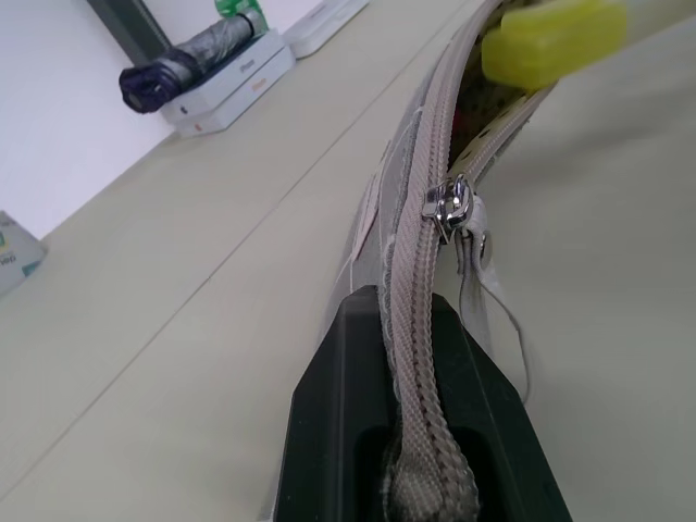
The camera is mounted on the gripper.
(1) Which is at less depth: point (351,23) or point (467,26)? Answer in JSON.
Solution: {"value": "point (467,26)"}
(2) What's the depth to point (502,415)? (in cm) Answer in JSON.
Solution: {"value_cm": 6.0}
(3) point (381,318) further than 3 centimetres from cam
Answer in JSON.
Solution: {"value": true}
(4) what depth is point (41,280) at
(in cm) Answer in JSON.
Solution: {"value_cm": 44.0}
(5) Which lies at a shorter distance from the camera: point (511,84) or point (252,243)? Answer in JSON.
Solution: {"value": "point (511,84)"}
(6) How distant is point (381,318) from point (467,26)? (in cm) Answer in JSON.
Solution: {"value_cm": 9.0}
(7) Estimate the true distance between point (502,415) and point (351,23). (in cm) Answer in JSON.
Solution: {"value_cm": 69.6}
